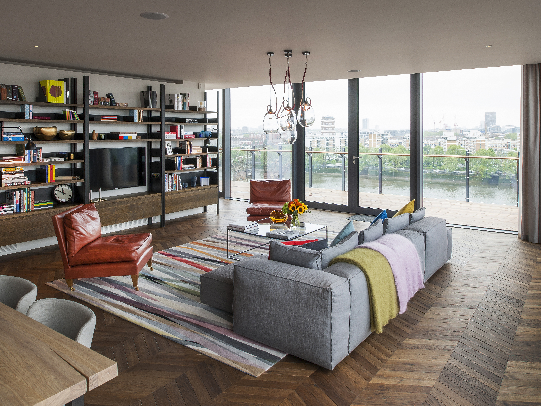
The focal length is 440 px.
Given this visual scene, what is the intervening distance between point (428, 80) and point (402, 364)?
5.37 meters

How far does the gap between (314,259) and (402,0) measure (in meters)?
1.85

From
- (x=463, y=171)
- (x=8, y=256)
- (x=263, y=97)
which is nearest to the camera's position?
(x=8, y=256)

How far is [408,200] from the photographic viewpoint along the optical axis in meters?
7.46

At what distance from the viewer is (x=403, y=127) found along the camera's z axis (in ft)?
24.3

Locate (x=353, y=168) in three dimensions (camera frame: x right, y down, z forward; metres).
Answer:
(1.49, -0.62, 8.05)

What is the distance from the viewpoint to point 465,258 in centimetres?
528

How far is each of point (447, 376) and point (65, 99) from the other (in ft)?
17.3

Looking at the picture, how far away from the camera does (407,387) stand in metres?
2.66

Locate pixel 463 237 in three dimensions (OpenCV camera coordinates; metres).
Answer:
(2.70, 0.48, 6.30)

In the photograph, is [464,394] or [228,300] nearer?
[464,394]

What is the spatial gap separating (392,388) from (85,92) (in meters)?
5.08

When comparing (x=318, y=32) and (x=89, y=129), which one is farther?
(x=89, y=129)

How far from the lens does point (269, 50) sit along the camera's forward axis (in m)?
4.64

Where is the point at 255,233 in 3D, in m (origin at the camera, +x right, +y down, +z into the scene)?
(-0.17, 0.35, 5.07)

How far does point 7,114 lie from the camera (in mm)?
5194

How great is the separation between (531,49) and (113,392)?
506 centimetres

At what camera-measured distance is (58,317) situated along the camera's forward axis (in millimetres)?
1959

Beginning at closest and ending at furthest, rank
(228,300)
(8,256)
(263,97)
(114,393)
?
(114,393), (228,300), (8,256), (263,97)

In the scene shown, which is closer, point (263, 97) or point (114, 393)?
point (114, 393)

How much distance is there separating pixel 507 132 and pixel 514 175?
25.3 inches

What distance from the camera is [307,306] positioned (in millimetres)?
2805

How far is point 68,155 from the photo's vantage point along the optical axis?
5.76 metres
